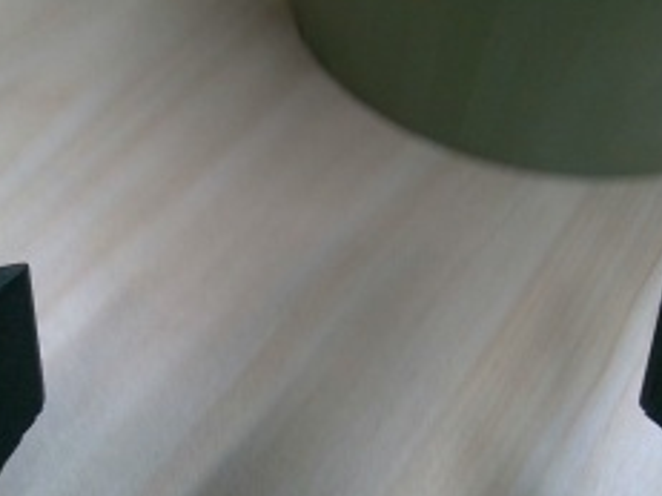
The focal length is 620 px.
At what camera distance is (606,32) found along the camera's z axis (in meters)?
0.128

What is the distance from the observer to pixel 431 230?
0.157 metres

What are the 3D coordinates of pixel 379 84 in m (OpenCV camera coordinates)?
(0.013, -0.044, 0.167)

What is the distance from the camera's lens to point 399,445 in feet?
0.423

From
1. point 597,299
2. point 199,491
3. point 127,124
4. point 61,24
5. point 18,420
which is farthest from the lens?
point 61,24

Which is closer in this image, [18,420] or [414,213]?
[18,420]

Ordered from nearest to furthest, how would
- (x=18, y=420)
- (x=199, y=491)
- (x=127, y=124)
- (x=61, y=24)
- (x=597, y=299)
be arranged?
(x=18, y=420), (x=199, y=491), (x=597, y=299), (x=127, y=124), (x=61, y=24)

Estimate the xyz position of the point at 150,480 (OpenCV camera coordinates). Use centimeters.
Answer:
(-3.6, 4.7, 12.3)

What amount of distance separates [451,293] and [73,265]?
91 millimetres

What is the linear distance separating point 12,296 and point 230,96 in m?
0.116

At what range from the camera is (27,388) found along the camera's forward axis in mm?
77

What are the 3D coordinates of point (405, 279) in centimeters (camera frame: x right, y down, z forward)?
(1.7, 0.7, 14.9)

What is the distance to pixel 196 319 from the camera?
141 millimetres

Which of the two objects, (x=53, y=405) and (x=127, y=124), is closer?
(x=53, y=405)

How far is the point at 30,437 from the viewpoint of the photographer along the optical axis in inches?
4.94

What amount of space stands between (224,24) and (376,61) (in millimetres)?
61

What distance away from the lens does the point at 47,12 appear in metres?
0.195

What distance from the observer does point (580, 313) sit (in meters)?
0.146

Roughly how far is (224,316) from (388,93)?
0.242ft

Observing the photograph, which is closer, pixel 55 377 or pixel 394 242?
pixel 55 377

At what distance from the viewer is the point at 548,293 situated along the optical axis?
14.9 cm
